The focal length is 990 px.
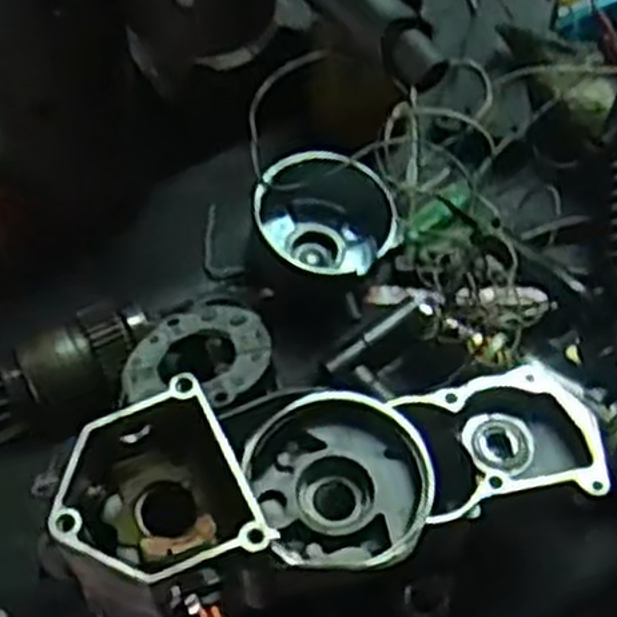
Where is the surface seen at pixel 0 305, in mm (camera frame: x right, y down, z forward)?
(-206, -2, 660)

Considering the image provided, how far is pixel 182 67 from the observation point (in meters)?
0.672

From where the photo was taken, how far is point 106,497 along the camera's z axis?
0.397 meters

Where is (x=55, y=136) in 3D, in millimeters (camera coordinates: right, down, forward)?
(-156, -105, 615)

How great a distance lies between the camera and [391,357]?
656 millimetres

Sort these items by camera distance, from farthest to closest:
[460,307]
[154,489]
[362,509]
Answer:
[460,307]
[362,509]
[154,489]

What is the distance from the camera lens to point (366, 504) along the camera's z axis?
476mm

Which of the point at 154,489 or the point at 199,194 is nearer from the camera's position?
the point at 154,489

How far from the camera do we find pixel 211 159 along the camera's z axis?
0.717 meters

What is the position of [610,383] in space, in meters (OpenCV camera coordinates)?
(0.179, 0.045, 0.586)

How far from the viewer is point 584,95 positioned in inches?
27.46

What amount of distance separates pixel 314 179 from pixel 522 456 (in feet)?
0.729

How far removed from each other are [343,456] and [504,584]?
15.7 cm

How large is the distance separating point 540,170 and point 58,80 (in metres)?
0.349

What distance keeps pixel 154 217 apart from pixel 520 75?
0.914 ft

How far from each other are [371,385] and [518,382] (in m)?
0.109

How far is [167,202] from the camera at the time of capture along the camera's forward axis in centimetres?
69.8

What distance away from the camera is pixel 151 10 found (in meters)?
0.565

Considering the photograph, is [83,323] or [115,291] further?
[115,291]

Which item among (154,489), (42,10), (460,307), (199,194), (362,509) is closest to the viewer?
(154,489)

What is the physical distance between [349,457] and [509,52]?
1.252 feet

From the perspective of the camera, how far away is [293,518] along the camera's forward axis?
1.515ft

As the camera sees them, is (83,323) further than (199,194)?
No
